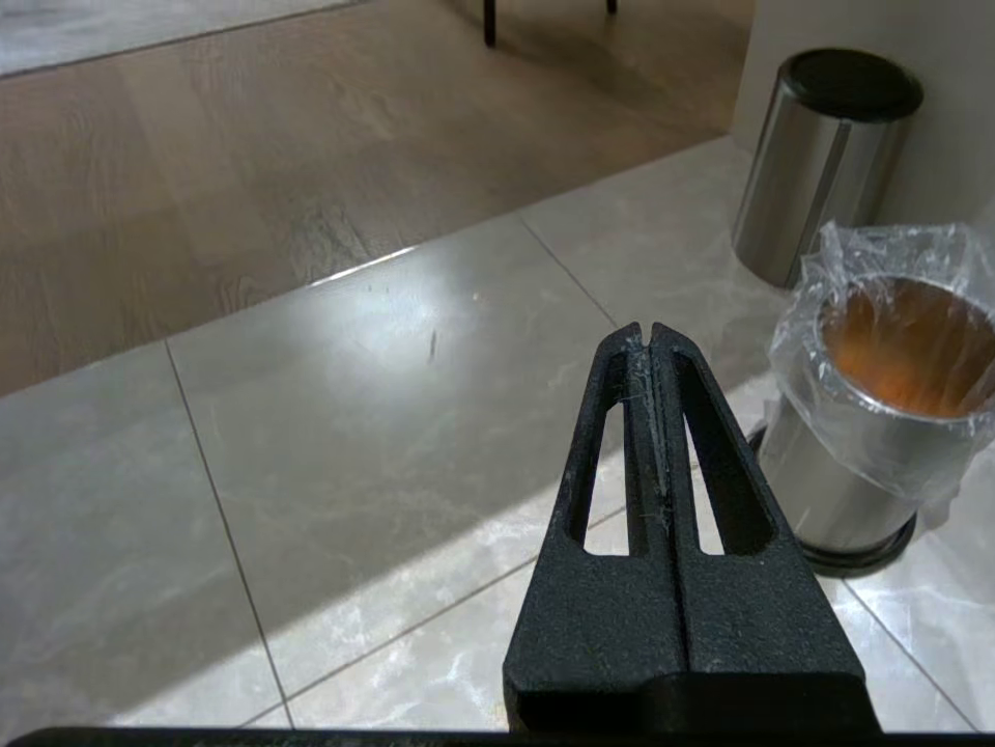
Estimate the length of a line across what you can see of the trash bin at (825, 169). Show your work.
True size ≈ 19.7 cm
Edges: (758, 141), (880, 193)
Size in pixels = √((880 − 758)² + (193 − 141)²) = 133 px
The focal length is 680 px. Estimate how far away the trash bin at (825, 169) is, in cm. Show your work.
Depth = focal length × true size / size in pixels = 680 × 19.7 / 133 = 100.7 cm
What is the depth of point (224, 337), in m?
1.034
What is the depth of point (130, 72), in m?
1.554
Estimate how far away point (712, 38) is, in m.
1.743
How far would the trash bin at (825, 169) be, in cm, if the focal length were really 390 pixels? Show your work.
Depth = focal length × true size / size in pixels = 390 × 19.7 / 133 = 57.8 cm
